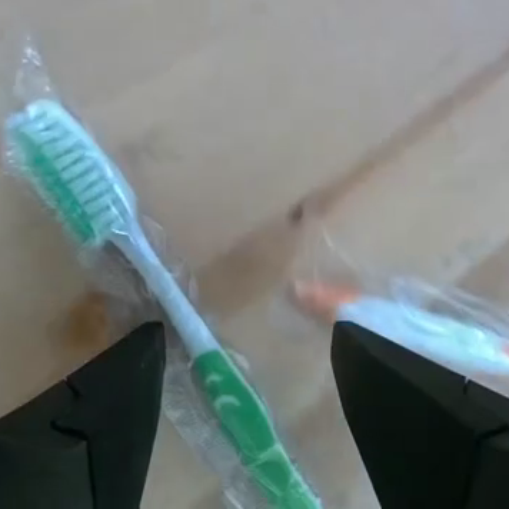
Q: Looking at this frame, how far are the fingertips from the green-bristled toothbrush at <73, 173> in meters? Just the number.
A: 0.054
